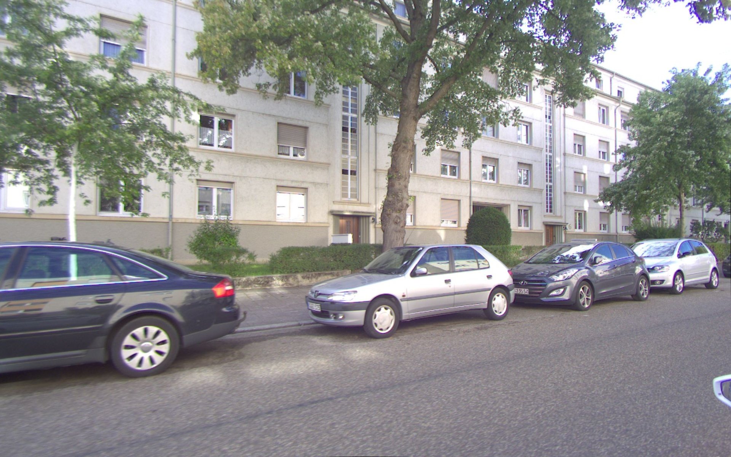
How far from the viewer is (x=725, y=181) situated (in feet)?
61.9

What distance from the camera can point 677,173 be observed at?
64.5 ft

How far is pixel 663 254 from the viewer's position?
1079 centimetres

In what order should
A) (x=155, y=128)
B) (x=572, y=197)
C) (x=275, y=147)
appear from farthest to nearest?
(x=572, y=197) > (x=275, y=147) > (x=155, y=128)

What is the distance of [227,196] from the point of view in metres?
17.7

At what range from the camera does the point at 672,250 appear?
11.0m

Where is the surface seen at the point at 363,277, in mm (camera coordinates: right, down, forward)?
(-71, 669, 5648)

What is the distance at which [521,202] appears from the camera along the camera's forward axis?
2738 centimetres

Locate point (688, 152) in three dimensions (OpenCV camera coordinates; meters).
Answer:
(16.57, -3.89, 19.38)

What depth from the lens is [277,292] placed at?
9515 millimetres

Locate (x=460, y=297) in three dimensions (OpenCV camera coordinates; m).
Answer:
(1.60, 1.11, 6.54)

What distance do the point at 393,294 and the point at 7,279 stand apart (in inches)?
176

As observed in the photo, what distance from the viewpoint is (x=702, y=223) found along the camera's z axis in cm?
3693

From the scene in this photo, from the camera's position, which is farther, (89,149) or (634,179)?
(634,179)

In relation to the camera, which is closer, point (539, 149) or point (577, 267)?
point (577, 267)

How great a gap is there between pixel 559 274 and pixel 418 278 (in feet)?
12.0

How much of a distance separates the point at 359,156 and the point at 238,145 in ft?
21.5

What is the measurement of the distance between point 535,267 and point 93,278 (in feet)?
25.5

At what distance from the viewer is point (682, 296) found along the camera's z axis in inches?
363

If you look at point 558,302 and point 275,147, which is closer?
point 558,302

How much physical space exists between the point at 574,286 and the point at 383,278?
4.55m

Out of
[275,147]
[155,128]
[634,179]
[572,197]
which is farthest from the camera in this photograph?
[572,197]

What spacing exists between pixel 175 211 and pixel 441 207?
15030 millimetres
